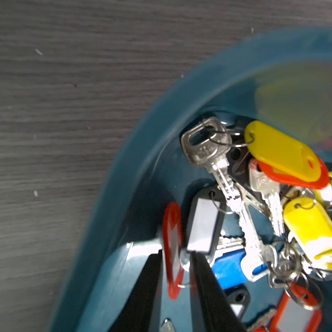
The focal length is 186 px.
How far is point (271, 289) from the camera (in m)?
0.13
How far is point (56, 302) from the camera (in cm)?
10.7
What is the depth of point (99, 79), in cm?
8.8
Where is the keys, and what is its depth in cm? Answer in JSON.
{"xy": [247, 201], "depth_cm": 10.8}
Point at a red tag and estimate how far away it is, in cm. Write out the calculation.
Location: (172, 230)
Endpoints: (170, 203), (175, 299)
Size in pixels = sqrt((175 - 170)^2 + (299 - 203)^2) = 96 px
Physical size ≈ 5.2 cm
Distance = focal length * physical size / size in pixels = 186 * 5.2 / 96 = 10.1 cm
